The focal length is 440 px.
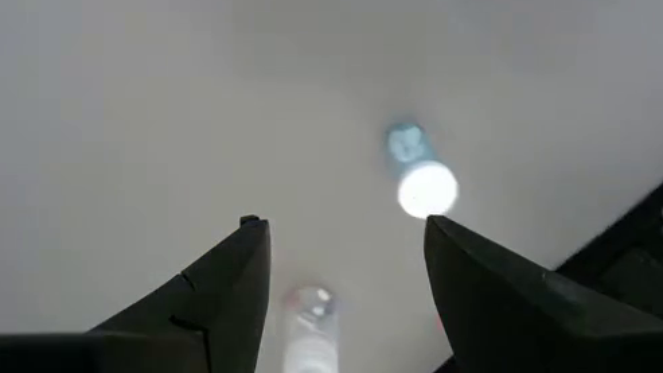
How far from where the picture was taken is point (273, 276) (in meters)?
0.26

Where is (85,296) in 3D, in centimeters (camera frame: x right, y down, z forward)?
(-16.0, 7.1, 27.9)

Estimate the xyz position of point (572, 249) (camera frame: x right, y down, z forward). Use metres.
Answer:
(0.129, 0.034, 0.239)

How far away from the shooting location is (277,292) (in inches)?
10.47

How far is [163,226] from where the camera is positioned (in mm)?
254

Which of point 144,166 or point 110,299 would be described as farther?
point 110,299

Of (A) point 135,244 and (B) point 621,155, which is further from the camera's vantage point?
(A) point 135,244

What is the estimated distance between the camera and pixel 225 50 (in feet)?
0.69

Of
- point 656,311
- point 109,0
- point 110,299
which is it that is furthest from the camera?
point 110,299

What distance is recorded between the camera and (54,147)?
23.9 centimetres

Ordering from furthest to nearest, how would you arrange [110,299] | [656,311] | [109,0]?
[110,299] > [656,311] > [109,0]

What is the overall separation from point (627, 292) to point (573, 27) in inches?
5.74

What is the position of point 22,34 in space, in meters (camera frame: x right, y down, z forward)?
(-0.160, -0.079, 0.215)

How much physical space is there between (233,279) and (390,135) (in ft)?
0.52

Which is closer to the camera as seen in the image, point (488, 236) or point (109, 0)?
point (109, 0)

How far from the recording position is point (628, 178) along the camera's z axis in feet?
0.73

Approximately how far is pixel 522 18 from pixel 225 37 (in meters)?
0.14

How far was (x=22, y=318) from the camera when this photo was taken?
292 mm

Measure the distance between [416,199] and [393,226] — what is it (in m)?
0.04

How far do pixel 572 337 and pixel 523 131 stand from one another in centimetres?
17.8

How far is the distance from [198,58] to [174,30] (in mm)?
18

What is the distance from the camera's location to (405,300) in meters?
0.26

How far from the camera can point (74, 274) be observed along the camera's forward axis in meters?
0.27
